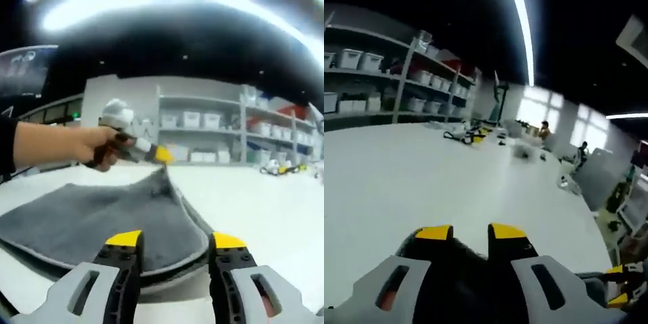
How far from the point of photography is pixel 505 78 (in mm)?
5198

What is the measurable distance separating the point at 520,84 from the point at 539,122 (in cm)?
169.7

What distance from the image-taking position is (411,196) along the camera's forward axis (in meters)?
0.258

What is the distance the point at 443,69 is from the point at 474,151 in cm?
293.1

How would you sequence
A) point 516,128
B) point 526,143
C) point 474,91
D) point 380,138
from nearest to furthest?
point 380,138, point 526,143, point 516,128, point 474,91

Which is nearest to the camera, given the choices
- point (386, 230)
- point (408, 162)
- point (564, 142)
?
point (386, 230)

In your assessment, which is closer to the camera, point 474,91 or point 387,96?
point 387,96

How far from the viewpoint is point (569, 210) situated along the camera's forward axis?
0.393m

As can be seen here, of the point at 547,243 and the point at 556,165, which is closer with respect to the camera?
the point at 547,243

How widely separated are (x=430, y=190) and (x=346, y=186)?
0.199 meters

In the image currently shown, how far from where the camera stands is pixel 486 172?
49.2cm

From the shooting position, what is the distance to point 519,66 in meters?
4.041

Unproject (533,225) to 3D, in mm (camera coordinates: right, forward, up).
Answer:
(108, 286, -141)

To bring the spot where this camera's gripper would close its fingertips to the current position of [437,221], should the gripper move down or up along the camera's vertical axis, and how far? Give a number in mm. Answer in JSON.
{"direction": "down", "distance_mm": 55}

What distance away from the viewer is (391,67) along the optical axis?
68.31 inches

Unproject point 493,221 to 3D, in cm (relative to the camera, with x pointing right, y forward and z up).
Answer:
(1.6, 26.9, -11.9)

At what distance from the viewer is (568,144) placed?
513.5cm

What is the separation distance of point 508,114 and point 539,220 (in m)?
5.648

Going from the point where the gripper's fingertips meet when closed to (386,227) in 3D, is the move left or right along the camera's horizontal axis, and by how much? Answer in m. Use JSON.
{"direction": "left", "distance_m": 0.133}

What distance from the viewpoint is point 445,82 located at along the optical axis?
2754 mm

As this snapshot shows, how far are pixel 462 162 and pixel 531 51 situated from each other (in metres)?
3.028

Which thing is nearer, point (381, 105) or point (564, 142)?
point (381, 105)

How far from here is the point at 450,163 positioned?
18.75 inches

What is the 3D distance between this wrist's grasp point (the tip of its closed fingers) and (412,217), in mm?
144

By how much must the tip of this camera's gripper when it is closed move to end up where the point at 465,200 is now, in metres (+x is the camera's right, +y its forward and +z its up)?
(-0.027, 0.185, -0.036)

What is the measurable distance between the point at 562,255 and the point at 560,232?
0.076 meters

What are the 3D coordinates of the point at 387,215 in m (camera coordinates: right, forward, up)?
(-0.163, 0.187, -0.093)
